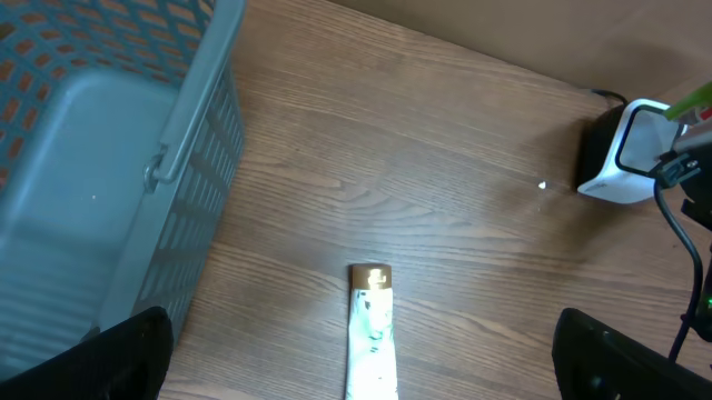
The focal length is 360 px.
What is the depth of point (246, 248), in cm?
45.3
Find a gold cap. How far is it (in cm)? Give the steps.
Position in the image: (369, 276)
Opposite edges: (352, 276), (391, 276)
Size in pixels = 391 - 352 = 39 px
Physical size ≈ 4.7 cm
Depth = focal length * physical size / size in pixels = 360 * 4.7 / 39 = 43.4 cm
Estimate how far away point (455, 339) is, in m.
0.47
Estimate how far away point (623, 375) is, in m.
0.07
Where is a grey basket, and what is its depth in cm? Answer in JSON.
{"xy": [122, 122], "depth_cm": 45.8}
